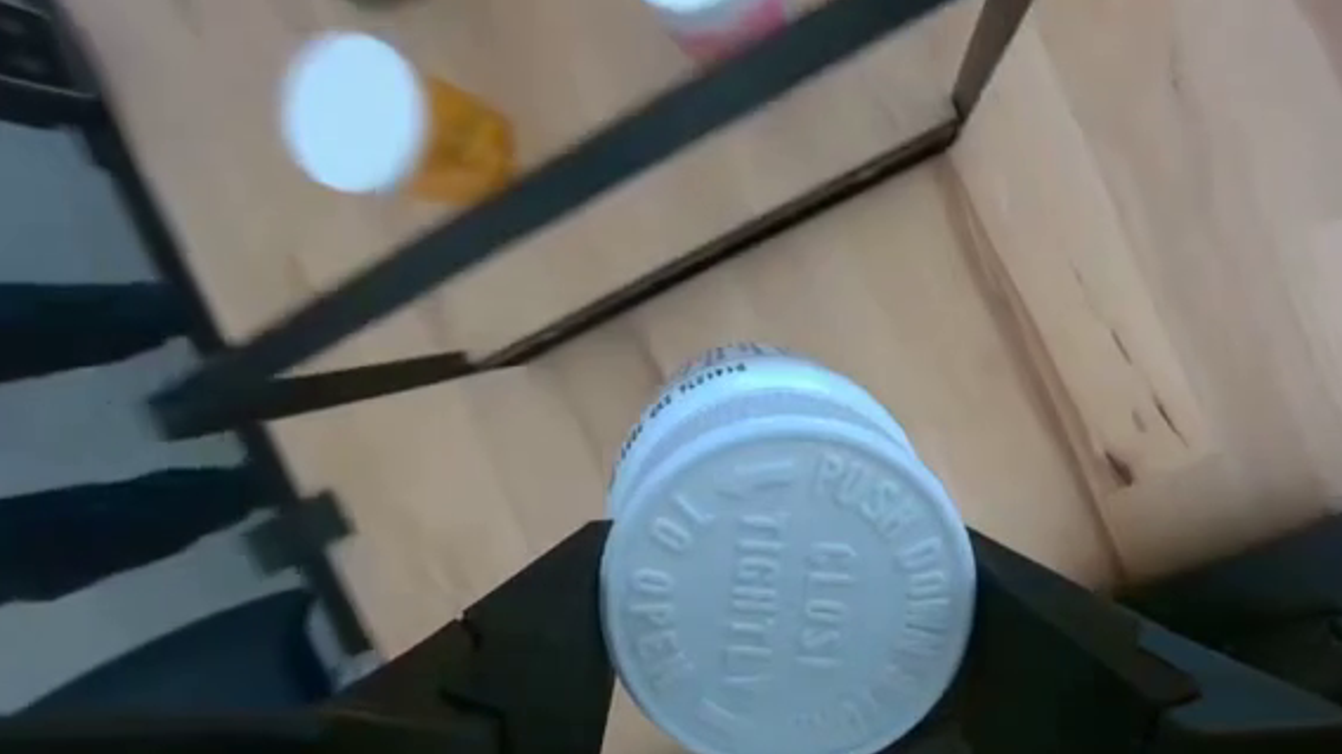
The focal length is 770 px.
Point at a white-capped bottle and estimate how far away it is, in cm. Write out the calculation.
Position in the image: (785, 589)
Opposite edges: (626, 687), (916, 455)
Size in the image = sqrt((916 - 626)^2 + (687 - 455)^2) = 371 px
Actual size ≈ 4.4 cm
Distance from the camera = focal length * actual size / size in the image = 770 * 4.4 / 371 = 9.1 cm
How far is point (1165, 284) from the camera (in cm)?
28.3
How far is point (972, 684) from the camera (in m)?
0.091
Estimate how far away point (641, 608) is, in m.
0.091
